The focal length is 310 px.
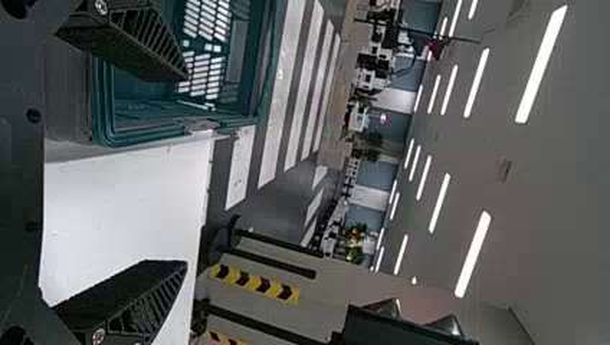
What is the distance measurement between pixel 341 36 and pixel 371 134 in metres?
8.045

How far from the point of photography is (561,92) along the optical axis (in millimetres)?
2971

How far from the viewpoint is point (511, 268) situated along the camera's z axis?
3.093 meters

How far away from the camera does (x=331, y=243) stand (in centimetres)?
993.4

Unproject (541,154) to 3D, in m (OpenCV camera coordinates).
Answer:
(2.339, -0.164, 3.058)

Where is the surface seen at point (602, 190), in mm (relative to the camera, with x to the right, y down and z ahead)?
(2096, 138, 2185)

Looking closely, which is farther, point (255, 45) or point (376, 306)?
point (376, 306)

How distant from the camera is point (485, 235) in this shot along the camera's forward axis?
3.858 meters

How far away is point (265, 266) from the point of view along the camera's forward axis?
9.322ft

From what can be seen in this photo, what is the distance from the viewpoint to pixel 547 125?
3067 mm

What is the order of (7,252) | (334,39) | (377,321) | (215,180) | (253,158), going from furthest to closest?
(334,39) → (253,158) → (215,180) → (377,321) → (7,252)

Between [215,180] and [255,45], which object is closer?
[255,45]

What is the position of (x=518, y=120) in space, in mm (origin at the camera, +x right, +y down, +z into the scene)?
(2533, -607, 3672)

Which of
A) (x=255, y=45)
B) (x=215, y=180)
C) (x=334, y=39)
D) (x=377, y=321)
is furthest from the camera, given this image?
(x=334, y=39)

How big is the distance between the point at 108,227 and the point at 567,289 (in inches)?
117.42

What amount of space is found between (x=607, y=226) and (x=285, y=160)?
10.399 ft

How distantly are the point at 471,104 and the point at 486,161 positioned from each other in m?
1.834

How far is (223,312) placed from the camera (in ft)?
5.889

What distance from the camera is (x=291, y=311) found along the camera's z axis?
2587mm

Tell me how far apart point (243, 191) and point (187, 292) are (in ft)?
7.695

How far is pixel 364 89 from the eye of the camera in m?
9.716

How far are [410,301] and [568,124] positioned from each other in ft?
6.911

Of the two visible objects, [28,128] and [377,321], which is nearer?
[28,128]
